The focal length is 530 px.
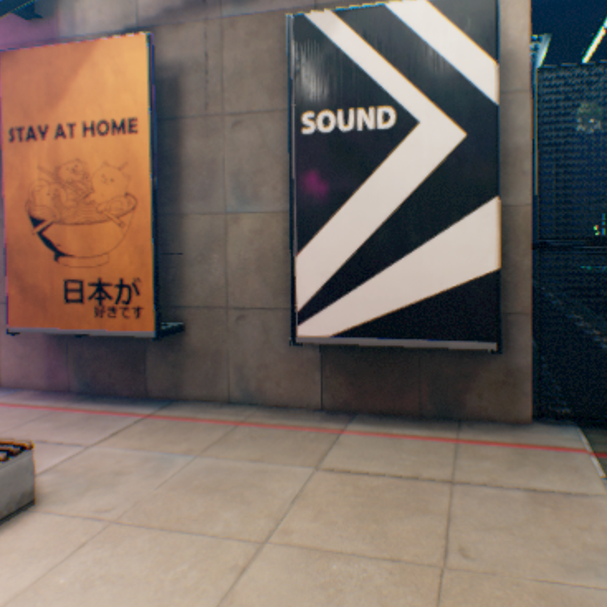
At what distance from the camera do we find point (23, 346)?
32.3 feet

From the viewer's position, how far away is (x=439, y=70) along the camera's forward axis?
6203mm

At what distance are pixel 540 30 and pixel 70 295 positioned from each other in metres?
24.7

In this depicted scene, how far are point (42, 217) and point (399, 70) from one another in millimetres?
5781

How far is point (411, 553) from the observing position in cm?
446

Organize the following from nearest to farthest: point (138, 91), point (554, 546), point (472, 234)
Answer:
point (554, 546) < point (472, 234) < point (138, 91)

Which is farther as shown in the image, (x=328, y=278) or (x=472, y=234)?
(x=328, y=278)

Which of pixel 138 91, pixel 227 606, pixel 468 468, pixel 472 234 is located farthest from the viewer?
pixel 138 91

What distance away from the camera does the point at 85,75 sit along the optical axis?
782 centimetres

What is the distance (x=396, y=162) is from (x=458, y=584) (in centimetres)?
458

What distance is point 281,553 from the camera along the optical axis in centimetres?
457

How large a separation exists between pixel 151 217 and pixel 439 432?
500 cm

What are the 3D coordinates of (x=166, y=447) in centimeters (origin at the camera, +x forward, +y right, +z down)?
(695, -168, 176)

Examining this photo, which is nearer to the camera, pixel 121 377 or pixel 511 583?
pixel 511 583

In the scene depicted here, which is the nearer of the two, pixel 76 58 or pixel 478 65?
pixel 478 65

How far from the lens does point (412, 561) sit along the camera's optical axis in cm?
435

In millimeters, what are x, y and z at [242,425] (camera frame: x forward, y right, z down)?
(7606, -812, 1658)

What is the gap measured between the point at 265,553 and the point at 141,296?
4.49m

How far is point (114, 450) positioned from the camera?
6.91m

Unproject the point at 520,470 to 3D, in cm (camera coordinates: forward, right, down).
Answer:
(583, 240, 181)

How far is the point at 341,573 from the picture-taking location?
4262 millimetres

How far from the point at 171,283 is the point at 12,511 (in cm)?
411

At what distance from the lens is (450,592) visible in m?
3.96
